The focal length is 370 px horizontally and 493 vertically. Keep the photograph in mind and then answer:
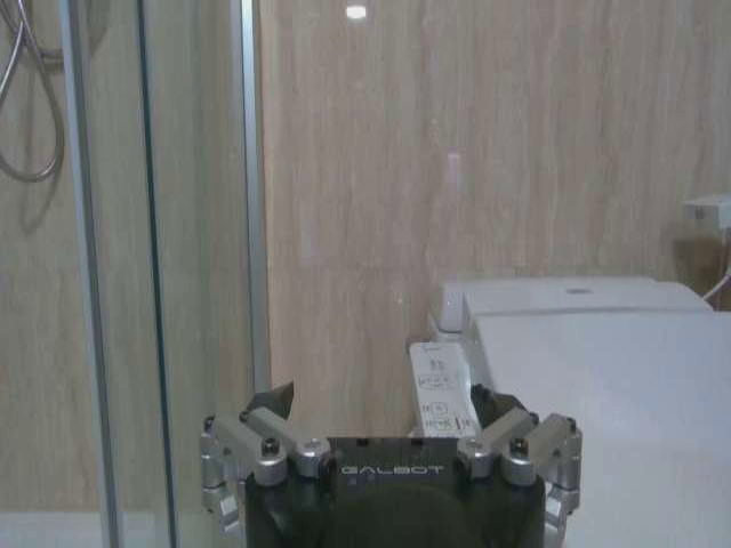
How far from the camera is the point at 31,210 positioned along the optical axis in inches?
32.92

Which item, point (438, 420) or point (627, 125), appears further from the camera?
point (627, 125)

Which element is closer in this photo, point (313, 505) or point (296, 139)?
point (313, 505)

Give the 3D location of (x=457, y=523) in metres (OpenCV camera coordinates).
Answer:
(0.025, 0.052, 0.106)

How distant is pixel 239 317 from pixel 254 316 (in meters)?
0.03

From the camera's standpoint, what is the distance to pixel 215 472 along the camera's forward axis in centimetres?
14.6

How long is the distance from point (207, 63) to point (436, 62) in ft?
1.56

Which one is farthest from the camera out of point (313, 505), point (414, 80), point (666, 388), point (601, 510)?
point (414, 80)

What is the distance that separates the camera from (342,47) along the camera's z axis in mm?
824

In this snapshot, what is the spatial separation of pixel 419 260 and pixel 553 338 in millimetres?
382

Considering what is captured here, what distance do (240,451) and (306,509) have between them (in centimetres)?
3.3

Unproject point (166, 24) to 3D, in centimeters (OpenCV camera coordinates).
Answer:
(-28.6, -26.9, 52.0)

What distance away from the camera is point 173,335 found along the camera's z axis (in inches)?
23.00

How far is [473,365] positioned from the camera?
56.4 centimetres

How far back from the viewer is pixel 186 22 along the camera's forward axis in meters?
0.59

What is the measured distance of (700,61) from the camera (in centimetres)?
82.5

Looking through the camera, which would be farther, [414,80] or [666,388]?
[414,80]

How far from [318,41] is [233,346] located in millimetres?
542

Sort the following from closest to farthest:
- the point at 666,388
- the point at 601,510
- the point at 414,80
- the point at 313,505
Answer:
1. the point at 313,505
2. the point at 601,510
3. the point at 666,388
4. the point at 414,80

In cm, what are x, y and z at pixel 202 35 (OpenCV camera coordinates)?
(-29.7, -32.6, 65.9)

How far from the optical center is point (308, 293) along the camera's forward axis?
0.84 metres

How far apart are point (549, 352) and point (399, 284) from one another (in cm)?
40.7

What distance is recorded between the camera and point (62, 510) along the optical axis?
2.824 feet
